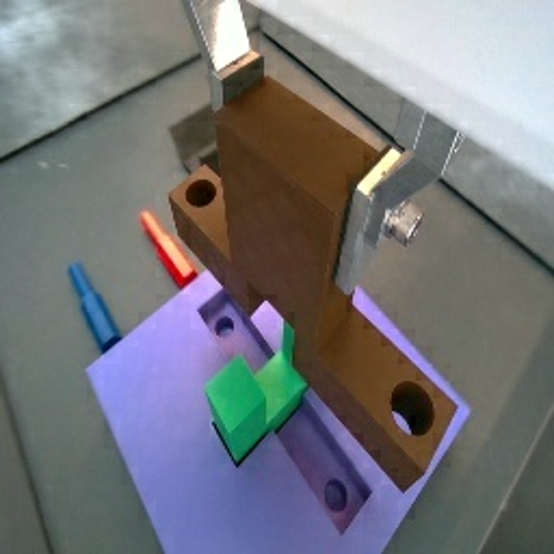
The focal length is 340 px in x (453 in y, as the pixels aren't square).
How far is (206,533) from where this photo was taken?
23.4cm

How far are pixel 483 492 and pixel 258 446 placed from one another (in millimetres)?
205

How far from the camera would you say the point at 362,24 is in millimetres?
71

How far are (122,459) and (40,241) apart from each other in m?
0.249

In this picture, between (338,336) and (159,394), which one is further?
(159,394)

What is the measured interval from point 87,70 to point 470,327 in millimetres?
602

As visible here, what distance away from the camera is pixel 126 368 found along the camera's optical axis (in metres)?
0.287

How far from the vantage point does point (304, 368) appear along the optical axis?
198mm

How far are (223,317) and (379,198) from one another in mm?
246

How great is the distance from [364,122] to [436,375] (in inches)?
13.61

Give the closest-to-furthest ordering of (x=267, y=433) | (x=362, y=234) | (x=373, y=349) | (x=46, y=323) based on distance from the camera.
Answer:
(x=362, y=234)
(x=373, y=349)
(x=267, y=433)
(x=46, y=323)

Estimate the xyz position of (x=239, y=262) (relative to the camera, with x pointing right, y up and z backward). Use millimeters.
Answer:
(-18, 7, -196)

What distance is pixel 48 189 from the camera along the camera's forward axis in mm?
462

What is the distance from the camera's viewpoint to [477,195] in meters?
0.441

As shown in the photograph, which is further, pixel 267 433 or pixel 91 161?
pixel 91 161

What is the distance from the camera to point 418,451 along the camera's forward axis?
15.5 cm

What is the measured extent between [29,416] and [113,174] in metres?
0.261

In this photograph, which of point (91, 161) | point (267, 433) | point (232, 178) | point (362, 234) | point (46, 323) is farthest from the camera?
point (91, 161)

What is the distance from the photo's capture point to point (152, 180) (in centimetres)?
47.0

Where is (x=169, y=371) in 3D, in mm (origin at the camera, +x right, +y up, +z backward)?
(-85, -58, -287)

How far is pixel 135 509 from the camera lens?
0.288 m

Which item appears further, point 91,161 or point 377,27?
point 91,161

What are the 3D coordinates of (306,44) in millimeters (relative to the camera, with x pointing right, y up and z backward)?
(63, 314, -598)
